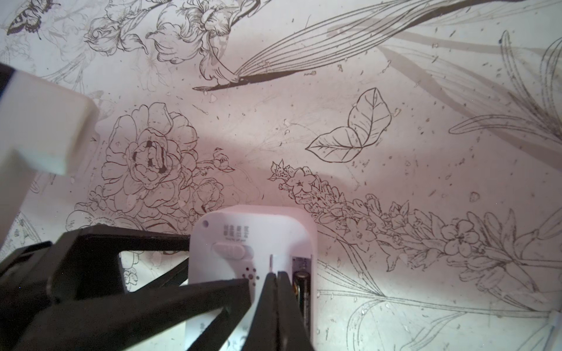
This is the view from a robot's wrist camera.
The z-distance from the camera to the spot at pixel (x=77, y=181) is 207 mm.
The camera depth at the spot at pixel (x=470, y=317) is 124 mm.
The picture puts the spot at pixel (x=338, y=113) at a depth of 153 mm.
Between the spot at pixel (x=296, y=29) and the spot at pixel (x=321, y=318), the object deeper in the scene is the spot at pixel (x=296, y=29).
Ranking the spot at pixel (x=392, y=170) and the spot at pixel (x=244, y=58) by depth, the farther comes out as the spot at pixel (x=244, y=58).
